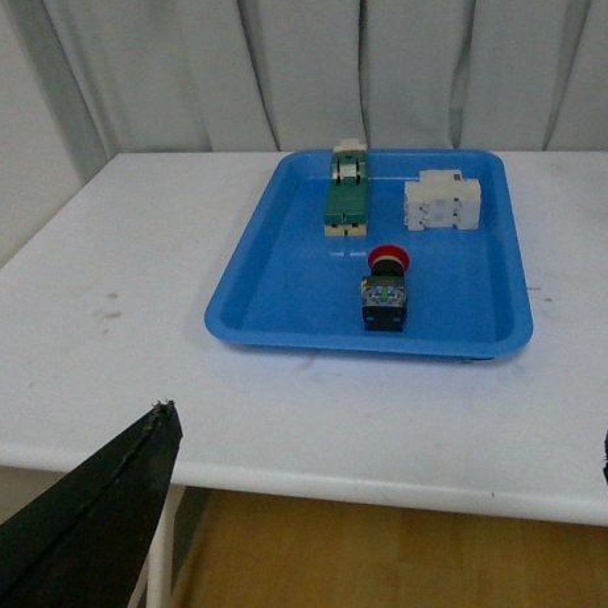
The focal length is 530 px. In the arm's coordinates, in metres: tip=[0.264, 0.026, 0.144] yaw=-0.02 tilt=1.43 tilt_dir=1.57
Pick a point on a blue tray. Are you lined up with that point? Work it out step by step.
Blue tray: at (288, 292)
Spot straight below the gripper: below the image
Offset right in the image ≈ -0.073 m
Offset up in the image ≈ 0.342 m
Image right, in the arm's axes = (cos(yaw), sin(yaw)) = (cos(-0.02), sin(-0.02)) = (1.000, -0.020)
Image up, in the arm's axes = (-sin(yaw), cos(yaw)) = (0.020, 1.000)
Move = offset right × image right + offset up × image up = -0.073 × (1.000, -0.020) + 0.342 × (0.020, 1.000) = (-0.066, 0.343) m
Target = tip + move = (0.264, 0.026) + (-0.066, 0.343) = (0.198, 0.369) m
Distance to move = √((-0.066)² + 0.343²) = 0.349 m
Lined up (within 0.02 m)? 0.349 ≥ 0.02, so no
